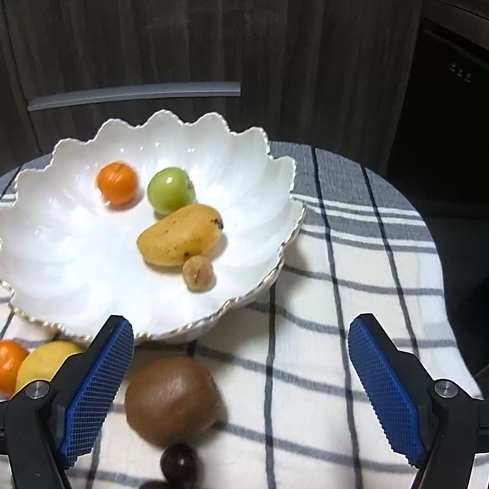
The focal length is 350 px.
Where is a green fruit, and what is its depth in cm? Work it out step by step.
Position in the image: (171, 190)
Opposite edges: (148, 200), (190, 180)
Size in the image = √((190 − 148)² + (200 − 180)²) = 47 px
Real size ≈ 4.7 cm
Depth = focal length × real size ÷ size in the image = 350 × 4.7 ÷ 47 = 35.0 cm
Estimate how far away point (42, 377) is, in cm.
17.9
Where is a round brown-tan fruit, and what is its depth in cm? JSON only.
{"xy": [174, 402], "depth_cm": 17.8}
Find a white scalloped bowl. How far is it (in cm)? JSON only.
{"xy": [68, 261], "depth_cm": 30.6}
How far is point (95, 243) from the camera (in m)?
0.325
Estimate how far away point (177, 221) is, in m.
0.291
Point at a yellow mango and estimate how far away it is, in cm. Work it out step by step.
Position in the image: (193, 227)
Opposite edges: (142, 256), (221, 217)
Size in the image = √((221 − 142)² + (256 − 217)²) = 88 px
Real size ≈ 7.6 cm
Depth = focal length × real size ÷ size in the image = 350 × 7.6 ÷ 88 = 30.2 cm
